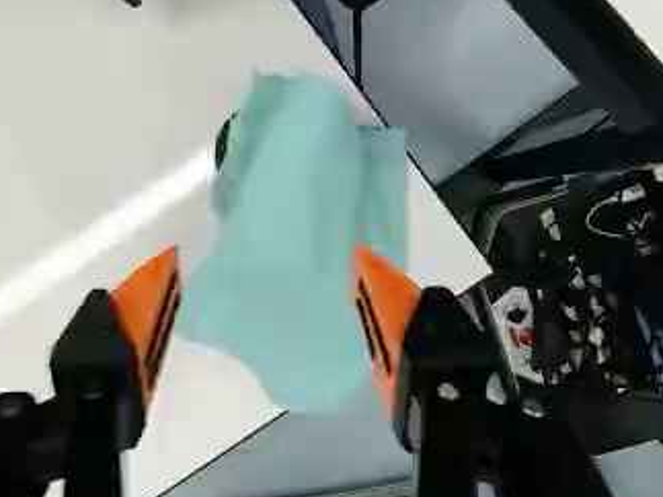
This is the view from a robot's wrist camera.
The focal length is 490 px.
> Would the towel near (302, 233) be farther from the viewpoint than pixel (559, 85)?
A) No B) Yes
A)
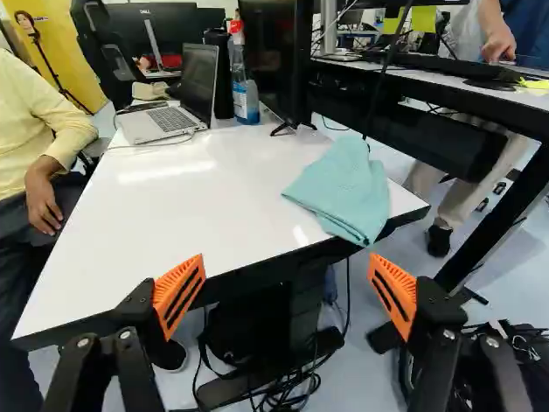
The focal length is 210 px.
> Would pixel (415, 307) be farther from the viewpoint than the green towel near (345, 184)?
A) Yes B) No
B)
